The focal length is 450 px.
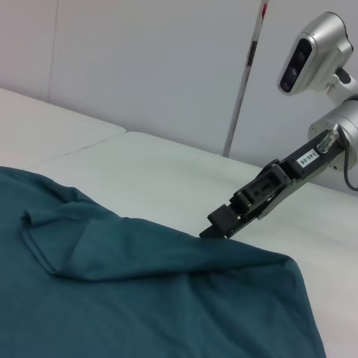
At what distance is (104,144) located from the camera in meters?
0.74

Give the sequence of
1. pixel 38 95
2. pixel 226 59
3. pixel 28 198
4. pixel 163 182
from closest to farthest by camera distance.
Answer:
pixel 28 198 < pixel 163 182 < pixel 226 59 < pixel 38 95

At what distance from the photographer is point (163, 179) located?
64.8cm

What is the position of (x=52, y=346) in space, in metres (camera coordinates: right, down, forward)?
(-0.085, 0.114, 0.306)

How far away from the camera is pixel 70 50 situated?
2.819 ft

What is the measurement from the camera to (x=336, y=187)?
77.1 centimetres

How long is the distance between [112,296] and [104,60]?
0.57 m

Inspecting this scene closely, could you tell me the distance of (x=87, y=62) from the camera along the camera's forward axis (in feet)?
2.80

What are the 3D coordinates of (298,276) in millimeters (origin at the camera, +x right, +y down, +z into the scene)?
(110, 90, 425)

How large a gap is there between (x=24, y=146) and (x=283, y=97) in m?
0.41

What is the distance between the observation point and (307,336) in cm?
37.2

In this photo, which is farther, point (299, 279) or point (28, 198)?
point (28, 198)

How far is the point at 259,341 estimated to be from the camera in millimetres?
353

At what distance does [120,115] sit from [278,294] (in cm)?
54.1

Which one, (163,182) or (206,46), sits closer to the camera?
(163,182)

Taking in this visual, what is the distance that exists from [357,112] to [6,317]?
0.35 meters

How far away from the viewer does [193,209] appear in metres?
0.57
